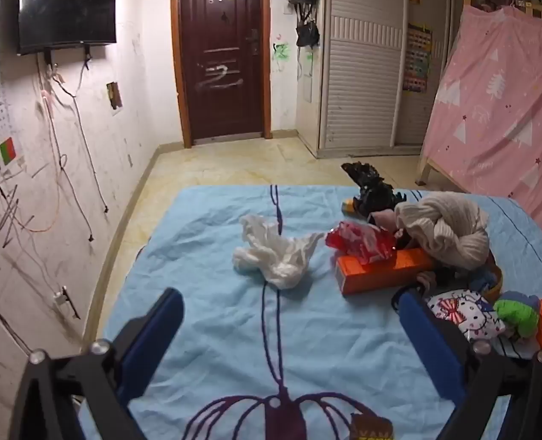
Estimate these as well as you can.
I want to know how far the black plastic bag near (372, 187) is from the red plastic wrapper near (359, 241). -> 7.8 cm
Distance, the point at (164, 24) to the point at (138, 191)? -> 153.5 cm
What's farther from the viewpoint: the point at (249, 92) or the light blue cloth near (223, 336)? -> the point at (249, 92)
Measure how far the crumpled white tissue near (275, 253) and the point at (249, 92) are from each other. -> 248.9 cm
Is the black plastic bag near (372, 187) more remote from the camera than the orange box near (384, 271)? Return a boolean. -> true
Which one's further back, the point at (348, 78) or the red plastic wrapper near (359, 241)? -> the point at (348, 78)
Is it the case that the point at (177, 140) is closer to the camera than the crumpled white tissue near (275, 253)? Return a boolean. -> false
